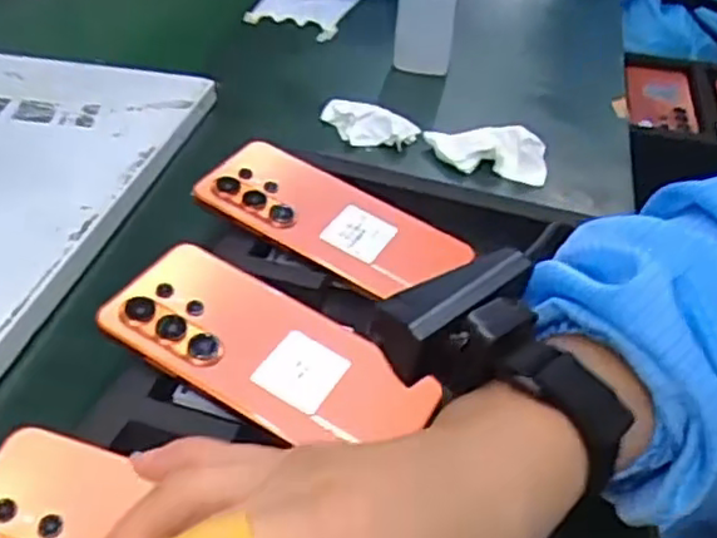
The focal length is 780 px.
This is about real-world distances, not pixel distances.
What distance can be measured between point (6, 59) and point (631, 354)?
580mm

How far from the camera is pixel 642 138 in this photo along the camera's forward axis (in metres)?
0.875

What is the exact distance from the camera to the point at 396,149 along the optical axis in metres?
0.625

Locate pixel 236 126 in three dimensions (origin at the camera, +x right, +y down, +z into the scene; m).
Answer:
(-0.101, -0.118, 0.639)

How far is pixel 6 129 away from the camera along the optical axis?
23.08 inches

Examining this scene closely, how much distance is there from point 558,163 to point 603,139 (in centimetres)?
8.2

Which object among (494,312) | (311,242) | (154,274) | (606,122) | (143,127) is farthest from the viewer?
(606,122)

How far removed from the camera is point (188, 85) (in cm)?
63.7

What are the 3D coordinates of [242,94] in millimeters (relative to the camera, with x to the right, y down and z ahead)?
(-101, -152, 672)

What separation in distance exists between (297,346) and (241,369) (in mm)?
33

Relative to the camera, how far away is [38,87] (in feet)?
2.051

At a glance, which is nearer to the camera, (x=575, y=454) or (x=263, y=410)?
(x=575, y=454)

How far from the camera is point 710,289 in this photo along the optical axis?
0.321 m

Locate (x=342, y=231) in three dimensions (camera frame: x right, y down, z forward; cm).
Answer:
(-1.0, -2.4, 48.5)

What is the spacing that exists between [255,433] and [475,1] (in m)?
0.687

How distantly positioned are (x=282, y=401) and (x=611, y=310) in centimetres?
16.6

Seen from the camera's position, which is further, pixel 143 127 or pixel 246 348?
pixel 143 127

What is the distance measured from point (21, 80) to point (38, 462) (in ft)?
1.334

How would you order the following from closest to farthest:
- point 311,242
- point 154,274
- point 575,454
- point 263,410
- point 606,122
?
1. point 575,454
2. point 263,410
3. point 154,274
4. point 311,242
5. point 606,122

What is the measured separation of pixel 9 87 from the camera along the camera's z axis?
62.7 centimetres

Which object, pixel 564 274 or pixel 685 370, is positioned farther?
pixel 564 274

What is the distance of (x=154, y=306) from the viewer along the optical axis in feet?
1.340

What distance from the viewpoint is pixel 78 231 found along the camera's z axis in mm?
490
